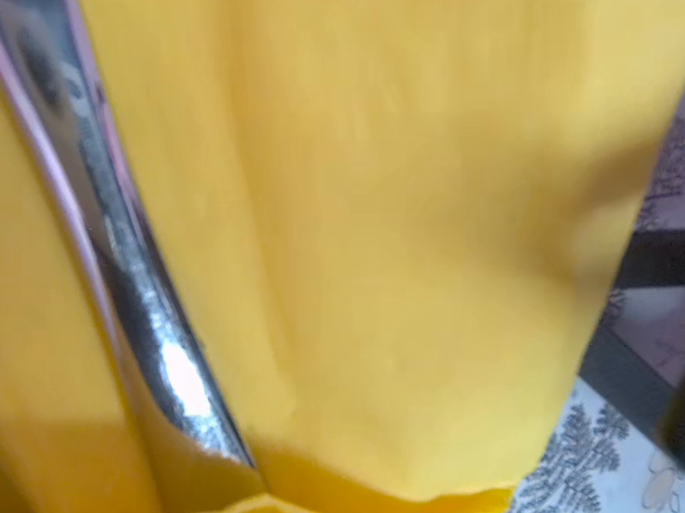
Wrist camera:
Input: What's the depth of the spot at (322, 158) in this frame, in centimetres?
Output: 7.8 cm.
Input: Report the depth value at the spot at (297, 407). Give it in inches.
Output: 3.5 in.
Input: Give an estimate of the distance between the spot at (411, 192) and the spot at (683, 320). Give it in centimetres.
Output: 10.1 cm.
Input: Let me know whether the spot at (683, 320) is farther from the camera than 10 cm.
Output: Yes.
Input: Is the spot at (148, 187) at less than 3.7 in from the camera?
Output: Yes.
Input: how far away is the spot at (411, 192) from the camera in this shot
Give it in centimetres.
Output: 8.5 cm.
